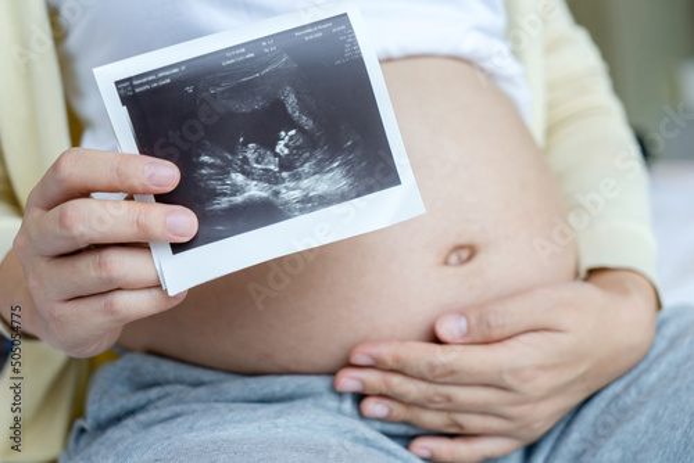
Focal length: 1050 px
To grasp the ultrasound scan photo near (264, 129), the gripper must open about 100 millimetres.
